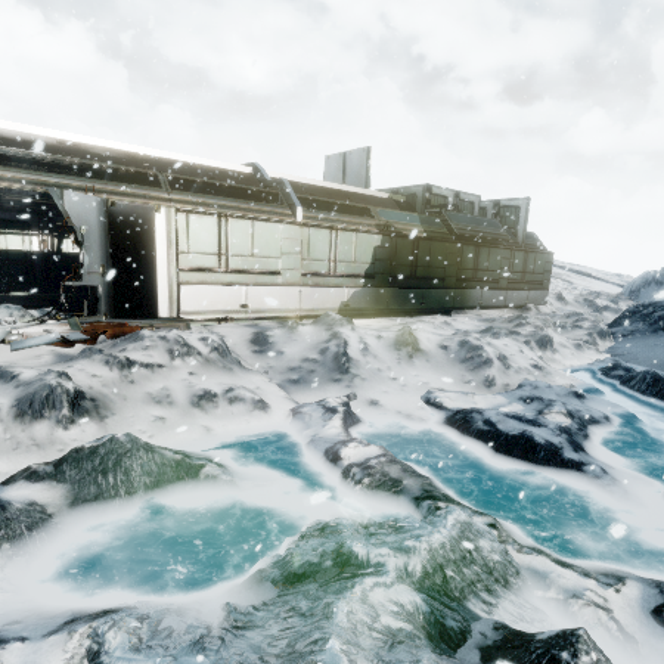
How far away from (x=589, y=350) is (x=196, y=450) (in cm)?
1410

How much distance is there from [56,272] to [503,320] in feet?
54.2

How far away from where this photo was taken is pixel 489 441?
7.36 m

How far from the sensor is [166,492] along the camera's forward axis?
560 centimetres

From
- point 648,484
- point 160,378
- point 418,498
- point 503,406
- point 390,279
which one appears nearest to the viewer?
point 418,498

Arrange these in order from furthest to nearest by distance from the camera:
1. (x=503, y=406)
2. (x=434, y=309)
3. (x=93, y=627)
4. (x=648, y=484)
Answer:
(x=434, y=309) → (x=503, y=406) → (x=648, y=484) → (x=93, y=627)

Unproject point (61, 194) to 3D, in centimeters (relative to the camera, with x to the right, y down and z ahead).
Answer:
(-532, -268, 993)

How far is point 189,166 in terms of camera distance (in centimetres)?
1480

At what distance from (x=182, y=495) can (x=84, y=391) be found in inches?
103

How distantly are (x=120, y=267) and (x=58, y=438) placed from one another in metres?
6.03

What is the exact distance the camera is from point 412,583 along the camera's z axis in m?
3.56

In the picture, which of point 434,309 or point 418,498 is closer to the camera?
point 418,498

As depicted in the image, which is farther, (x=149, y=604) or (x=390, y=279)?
(x=390, y=279)

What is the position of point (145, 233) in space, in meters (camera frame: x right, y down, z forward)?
(-4.43, -2.30, 11.84)

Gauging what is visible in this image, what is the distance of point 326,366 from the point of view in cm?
1027

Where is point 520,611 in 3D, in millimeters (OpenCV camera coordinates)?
(1585, 2350, 3700)

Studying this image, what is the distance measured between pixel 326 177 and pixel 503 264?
406 inches

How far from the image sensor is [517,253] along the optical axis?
2082 cm

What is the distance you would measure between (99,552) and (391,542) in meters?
3.01

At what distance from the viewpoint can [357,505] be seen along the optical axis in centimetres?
566

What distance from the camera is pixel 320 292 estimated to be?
1490 centimetres

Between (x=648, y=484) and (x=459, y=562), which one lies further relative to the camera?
(x=648, y=484)

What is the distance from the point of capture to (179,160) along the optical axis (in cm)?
1501
